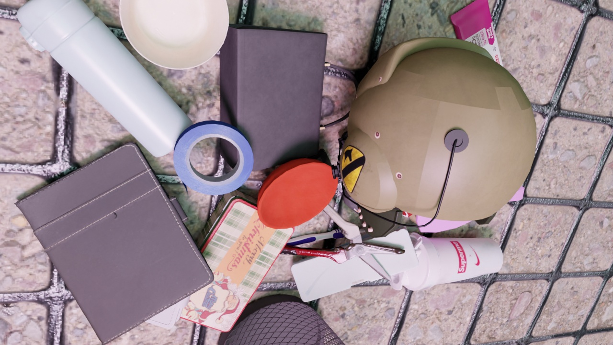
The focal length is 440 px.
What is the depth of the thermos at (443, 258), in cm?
79.7
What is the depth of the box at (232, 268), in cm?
65.6
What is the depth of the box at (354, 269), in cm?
70.5
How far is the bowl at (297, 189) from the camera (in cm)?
60.7
